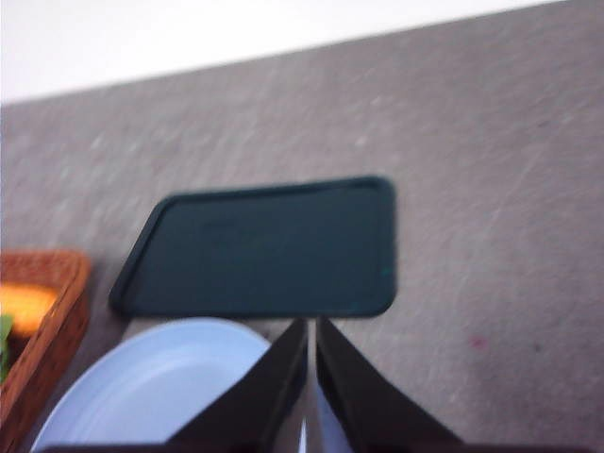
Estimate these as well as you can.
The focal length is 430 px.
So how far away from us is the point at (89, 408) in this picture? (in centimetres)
32.8 centimetres
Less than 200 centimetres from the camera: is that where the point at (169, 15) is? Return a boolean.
True
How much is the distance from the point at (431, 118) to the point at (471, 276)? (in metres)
0.221 metres
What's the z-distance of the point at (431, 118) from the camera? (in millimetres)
489 millimetres
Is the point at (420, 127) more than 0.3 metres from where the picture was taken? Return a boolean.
True
